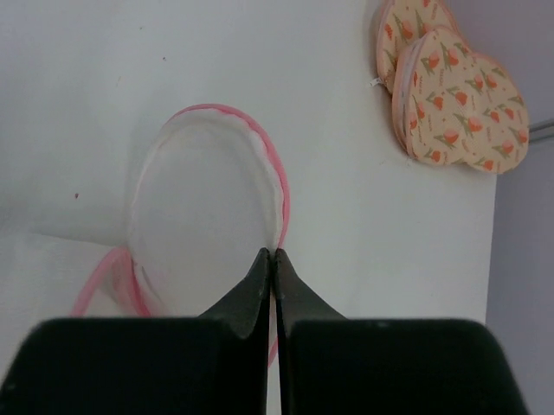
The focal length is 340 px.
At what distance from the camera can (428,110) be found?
458 mm

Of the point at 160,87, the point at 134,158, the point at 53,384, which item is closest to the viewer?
the point at 53,384

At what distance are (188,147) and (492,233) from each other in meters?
0.568

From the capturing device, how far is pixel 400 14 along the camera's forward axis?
0.448 m

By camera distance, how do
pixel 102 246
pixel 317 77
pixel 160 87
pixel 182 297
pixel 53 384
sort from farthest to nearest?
1. pixel 317 77
2. pixel 160 87
3. pixel 102 246
4. pixel 182 297
5. pixel 53 384

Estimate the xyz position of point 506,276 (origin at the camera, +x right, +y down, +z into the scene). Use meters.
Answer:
(0.394, 0.116, 0.570)

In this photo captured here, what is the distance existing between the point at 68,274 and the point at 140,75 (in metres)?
0.162

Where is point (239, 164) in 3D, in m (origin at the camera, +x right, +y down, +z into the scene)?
(-0.019, -0.023, 0.176)

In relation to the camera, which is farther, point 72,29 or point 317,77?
point 317,77

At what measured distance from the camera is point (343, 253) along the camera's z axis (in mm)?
366

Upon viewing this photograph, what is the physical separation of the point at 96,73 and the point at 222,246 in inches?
6.96

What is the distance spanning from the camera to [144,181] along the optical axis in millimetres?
226

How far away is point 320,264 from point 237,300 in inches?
10.41

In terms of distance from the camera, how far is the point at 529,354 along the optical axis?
0.499m

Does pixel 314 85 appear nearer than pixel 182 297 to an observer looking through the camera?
No

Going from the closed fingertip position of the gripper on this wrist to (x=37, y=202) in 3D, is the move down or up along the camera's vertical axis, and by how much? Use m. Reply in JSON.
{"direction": "up", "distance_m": 0.024}

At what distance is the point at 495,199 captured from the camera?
65.7cm

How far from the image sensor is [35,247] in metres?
0.214

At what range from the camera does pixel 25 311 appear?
0.663ft

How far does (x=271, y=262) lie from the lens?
5.12 inches

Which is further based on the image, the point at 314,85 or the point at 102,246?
the point at 314,85

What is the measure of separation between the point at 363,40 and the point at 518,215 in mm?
431

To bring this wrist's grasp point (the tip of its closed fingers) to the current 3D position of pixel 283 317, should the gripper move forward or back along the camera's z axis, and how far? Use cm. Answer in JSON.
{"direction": "back", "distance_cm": 7.3}

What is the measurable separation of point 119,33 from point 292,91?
172mm

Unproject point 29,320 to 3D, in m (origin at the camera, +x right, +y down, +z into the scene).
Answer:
(-0.148, 0.068, 0.202)

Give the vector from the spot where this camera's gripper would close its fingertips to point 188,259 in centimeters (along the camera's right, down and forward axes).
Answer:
(-4.8, 0.9, 4.7)

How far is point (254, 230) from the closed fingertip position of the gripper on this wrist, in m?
0.029
